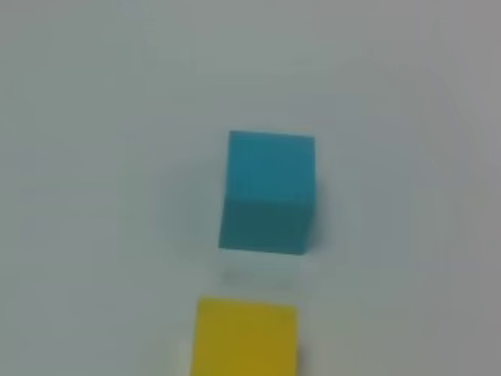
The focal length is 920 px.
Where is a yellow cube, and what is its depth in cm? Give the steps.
Location: (244, 353)
Opposite edges: (191, 362), (296, 373)
Span in pixels = sqrt((296 - 191)**2 + (373 - 362)**2) = 106 px
Real span ~ 4.0 cm
Depth = focal length * real span / span in pixels = 920 * 4.0 / 106 = 34.7 cm
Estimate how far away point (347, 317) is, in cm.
40.5
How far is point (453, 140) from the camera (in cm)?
47.1
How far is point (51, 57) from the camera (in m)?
0.512
